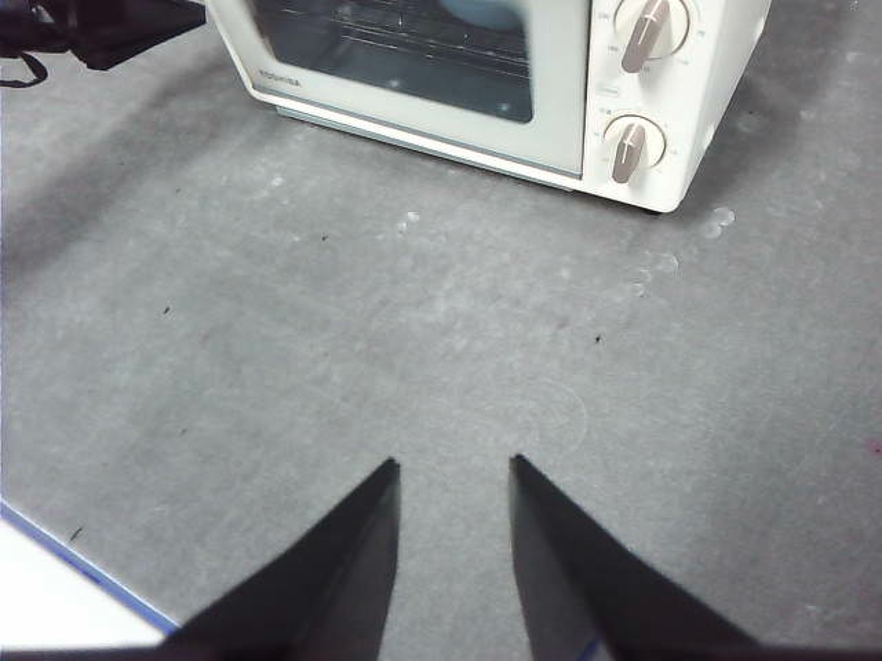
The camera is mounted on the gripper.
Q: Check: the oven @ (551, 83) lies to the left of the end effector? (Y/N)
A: N
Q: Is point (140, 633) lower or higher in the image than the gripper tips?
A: Lower
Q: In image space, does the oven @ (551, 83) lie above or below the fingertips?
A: Above
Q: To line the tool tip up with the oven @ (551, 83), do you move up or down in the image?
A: Up
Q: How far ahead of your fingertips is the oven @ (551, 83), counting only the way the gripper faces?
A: About 29.1 cm
